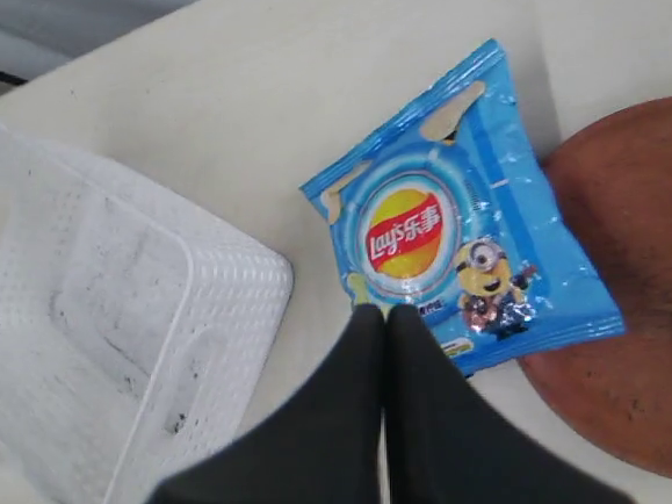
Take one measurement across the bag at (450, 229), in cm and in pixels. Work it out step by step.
Physical span: about 12.4 cm
Edge pixels: (398, 113), (508, 359)
Span in pixels = sqrt((508 - 398)^2 + (359 - 113)^2) = 269 px
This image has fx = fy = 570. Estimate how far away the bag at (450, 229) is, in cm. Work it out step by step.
Depth = focal length * physical span / span in pixels = 570 * 12.4 / 269 = 26.3 cm
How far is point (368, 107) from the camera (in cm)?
32.4
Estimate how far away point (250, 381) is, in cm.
33.1
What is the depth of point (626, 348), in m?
0.24
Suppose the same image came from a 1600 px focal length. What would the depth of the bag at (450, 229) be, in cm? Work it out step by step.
Depth = focal length * physical span / span in pixels = 1600 * 12.4 / 269 = 73.8 cm
